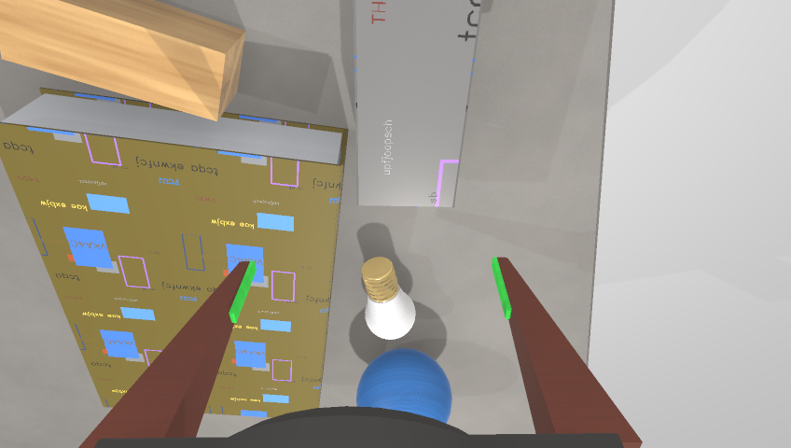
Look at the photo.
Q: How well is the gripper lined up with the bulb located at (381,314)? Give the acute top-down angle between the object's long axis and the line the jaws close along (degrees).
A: Approx. 80°.
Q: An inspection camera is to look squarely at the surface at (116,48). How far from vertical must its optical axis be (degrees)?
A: Approx. 0°.
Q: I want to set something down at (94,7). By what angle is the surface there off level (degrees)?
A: Approx. 89°.
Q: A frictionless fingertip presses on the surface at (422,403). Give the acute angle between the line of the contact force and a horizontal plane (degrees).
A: Approx. 37°.
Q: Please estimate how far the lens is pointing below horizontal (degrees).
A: Approx. 53°.
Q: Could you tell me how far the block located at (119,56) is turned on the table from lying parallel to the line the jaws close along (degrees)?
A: Approx. 20°.
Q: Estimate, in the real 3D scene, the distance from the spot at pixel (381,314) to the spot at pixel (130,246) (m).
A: Approx. 0.12 meters.
